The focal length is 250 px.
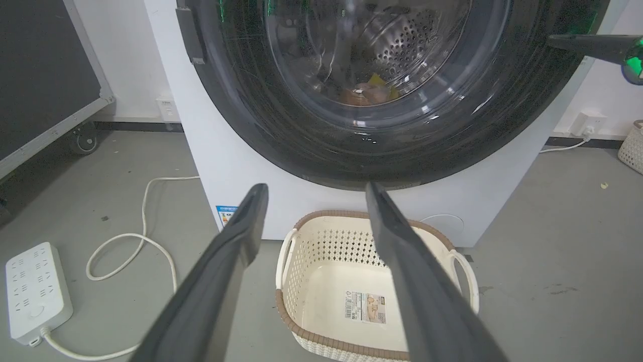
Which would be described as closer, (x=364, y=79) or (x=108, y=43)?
(x=364, y=79)

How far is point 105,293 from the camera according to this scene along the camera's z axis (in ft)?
1.68

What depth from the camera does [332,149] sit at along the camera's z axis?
1.281 ft

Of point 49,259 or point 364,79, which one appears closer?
point 364,79

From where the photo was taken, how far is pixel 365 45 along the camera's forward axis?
1.202 feet

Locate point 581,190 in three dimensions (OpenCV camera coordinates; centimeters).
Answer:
(89.0, 5.0, 79.3)

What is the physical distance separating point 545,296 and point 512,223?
0.21 m

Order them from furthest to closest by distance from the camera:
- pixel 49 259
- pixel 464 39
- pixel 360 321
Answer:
pixel 49 259
pixel 360 321
pixel 464 39

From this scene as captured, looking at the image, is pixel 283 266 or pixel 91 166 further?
pixel 91 166

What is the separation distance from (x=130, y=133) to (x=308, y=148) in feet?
3.47

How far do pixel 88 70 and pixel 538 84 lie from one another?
127.7 centimetres

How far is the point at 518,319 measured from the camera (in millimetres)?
487

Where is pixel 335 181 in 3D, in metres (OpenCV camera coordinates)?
(0.025, 0.010, 0.416)

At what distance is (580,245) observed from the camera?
62.3 cm

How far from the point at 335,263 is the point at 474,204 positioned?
0.32 m

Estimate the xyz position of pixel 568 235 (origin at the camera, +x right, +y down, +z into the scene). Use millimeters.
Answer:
(691, 167, 650)

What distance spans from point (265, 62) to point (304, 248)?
0.36 m

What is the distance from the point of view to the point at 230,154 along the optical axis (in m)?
0.43

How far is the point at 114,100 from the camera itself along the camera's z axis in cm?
96.9

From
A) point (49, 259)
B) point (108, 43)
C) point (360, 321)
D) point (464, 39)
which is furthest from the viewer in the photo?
point (108, 43)

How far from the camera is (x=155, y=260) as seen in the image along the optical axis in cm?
57.7

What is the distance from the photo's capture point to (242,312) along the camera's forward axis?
48.9 centimetres

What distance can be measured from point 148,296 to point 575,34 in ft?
2.71
